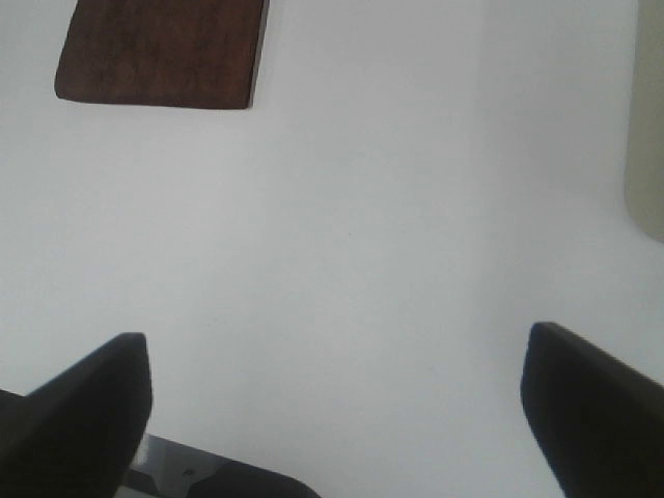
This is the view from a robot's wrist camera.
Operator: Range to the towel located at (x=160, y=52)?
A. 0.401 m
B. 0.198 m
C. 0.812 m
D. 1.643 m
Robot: A. 0.401 m
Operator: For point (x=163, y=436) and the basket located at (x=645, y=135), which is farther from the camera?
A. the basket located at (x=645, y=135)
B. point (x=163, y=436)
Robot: B. point (x=163, y=436)
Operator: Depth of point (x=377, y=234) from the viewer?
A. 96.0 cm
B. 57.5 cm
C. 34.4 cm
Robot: C. 34.4 cm
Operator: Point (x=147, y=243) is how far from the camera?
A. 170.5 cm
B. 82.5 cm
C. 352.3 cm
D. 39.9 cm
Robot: D. 39.9 cm
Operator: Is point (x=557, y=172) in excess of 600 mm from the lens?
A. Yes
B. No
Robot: B. No
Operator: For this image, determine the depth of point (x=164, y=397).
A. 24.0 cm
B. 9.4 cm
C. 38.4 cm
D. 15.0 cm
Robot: C. 38.4 cm
